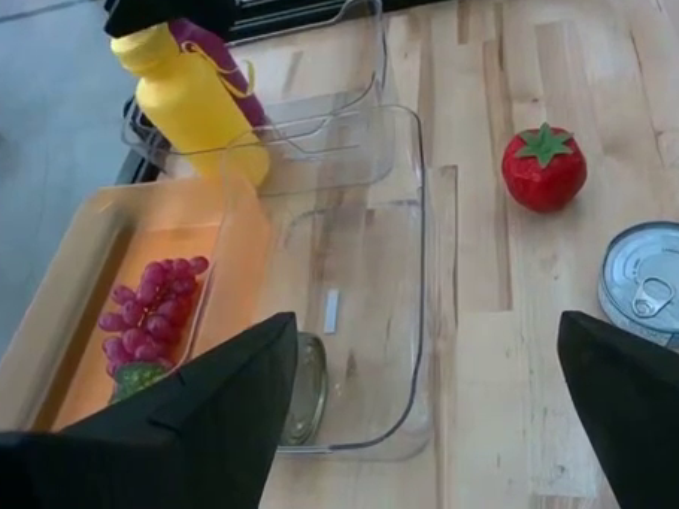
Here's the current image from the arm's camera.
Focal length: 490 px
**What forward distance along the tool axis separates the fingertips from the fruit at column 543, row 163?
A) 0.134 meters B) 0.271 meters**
B) 0.271 meters

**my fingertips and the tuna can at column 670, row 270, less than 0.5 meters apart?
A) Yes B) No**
A) Yes

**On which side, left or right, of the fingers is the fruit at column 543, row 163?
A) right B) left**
A) right

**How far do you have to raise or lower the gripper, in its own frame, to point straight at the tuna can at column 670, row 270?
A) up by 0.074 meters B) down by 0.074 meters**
B) down by 0.074 meters

